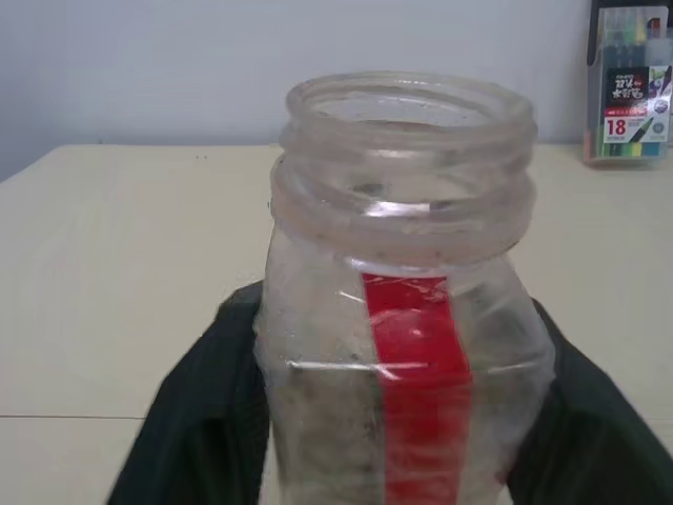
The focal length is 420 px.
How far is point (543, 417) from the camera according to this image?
64 mm

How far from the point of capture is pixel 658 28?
40.8cm

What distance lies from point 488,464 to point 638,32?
511 millimetres

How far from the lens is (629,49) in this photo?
40.8 centimetres

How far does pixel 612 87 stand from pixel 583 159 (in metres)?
0.076

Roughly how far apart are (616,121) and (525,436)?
1.502 feet

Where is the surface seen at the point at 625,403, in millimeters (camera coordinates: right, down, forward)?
(45, 23, 64)

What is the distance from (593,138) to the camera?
0.427 m

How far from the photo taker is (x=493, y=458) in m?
0.066

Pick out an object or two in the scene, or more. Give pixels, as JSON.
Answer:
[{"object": "bottle", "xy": [405, 348]}]

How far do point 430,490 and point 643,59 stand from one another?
505mm

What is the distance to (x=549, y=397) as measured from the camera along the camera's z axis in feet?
0.210

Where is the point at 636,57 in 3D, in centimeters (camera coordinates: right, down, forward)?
(30.1, -19.9, 40.8)

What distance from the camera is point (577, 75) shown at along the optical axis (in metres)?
0.459

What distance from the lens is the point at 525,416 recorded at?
6.4 cm
